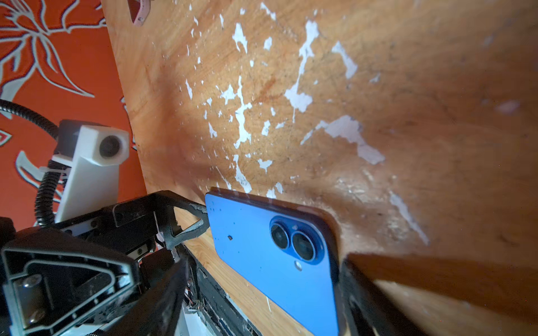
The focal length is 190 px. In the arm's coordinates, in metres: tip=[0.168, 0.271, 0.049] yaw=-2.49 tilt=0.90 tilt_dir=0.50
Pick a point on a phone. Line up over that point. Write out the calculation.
Phone: pixel (275, 243)
Going straight down, the gripper lands at: (293, 246)
Offset right in the picture ≈ -0.015 m
Offset up in the picture ≈ -0.008 m
Picture right, in the arm's axes = (cos(yaw), sin(yaw)) = (cos(-2.49), sin(-2.49)) = (-0.795, -0.606)
Picture up, in the arm's axes = (-sin(yaw), cos(yaw)) = (0.606, -0.795)
Move = offset right × picture right + offset up × picture up = -0.015 × (-0.795, -0.606) + (-0.008) × (0.606, -0.795) = (0.007, 0.015) m
New position = tip + move = (0.168, 0.271) + (0.007, 0.015) = (0.175, 0.286) m
Distance to move = √(0.007² + 0.015²) = 0.017 m
Lined up before the move (within 0.02 m)? 0.017 < 0.02, so yes
